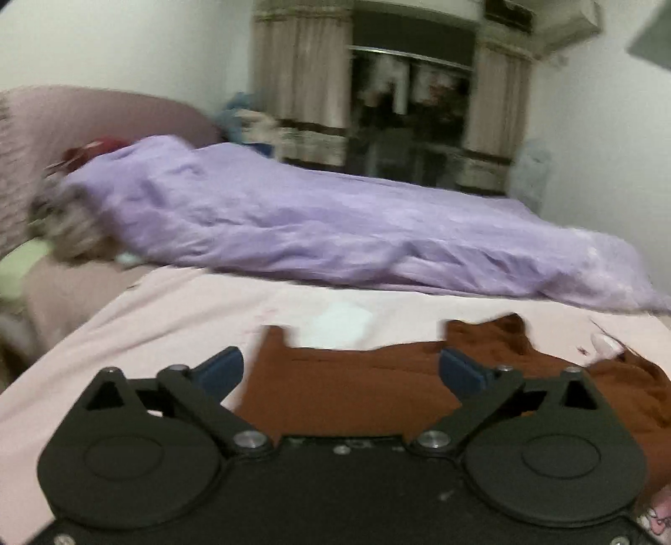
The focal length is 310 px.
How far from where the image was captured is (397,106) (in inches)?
112.66

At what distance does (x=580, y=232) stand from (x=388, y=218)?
2.287 ft

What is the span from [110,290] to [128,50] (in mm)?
1665

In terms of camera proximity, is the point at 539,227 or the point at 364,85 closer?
the point at 539,227

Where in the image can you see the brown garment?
(361, 390)

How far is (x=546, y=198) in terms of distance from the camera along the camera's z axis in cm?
217.6

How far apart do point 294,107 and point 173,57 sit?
1.070m

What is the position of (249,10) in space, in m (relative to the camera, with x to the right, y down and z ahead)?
(-0.877, -2.453, 2.060)

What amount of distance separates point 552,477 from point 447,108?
3522mm

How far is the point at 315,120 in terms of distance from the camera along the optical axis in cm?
231.2

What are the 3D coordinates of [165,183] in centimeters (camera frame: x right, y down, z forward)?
(-46.4, -23.5, 70.5)

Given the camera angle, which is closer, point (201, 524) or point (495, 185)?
point (201, 524)

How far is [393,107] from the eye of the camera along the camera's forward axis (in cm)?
289.6

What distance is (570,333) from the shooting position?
0.494 m

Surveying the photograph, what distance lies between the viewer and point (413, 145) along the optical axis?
3.236 m

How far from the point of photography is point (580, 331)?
0.505 m

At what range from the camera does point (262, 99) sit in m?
2.384

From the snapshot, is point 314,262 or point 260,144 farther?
point 260,144
